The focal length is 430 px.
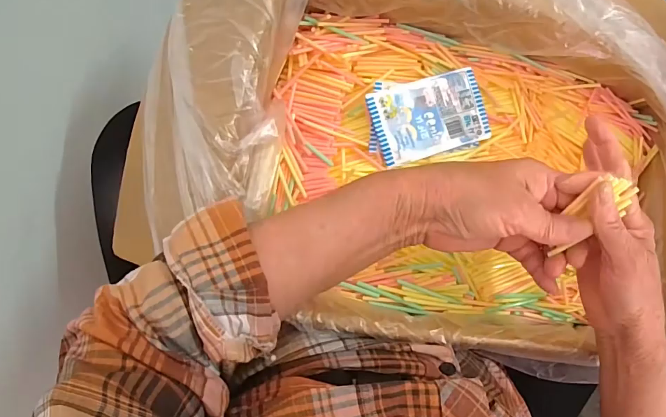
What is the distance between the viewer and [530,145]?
0.388m

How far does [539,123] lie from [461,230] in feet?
0.684

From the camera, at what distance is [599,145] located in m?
0.275

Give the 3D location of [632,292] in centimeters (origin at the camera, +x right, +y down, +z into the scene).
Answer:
(19.1, 5.0, 22.4)

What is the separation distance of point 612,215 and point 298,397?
218 millimetres

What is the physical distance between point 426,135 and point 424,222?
14.2 cm

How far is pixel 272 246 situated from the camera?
0.822 feet

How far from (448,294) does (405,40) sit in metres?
0.237

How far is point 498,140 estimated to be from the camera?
38.2 cm

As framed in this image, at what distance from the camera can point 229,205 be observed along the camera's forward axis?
0.261 metres

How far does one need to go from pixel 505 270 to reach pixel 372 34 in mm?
251

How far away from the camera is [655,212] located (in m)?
0.335

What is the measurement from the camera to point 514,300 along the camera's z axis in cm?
35.8

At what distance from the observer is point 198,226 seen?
255 mm

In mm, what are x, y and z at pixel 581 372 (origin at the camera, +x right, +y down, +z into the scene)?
(229, 153, 332)

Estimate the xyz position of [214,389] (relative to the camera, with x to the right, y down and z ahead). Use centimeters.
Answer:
(-7.4, 9.8, 22.8)

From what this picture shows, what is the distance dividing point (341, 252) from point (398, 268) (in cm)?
11.4

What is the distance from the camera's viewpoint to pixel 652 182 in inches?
13.68
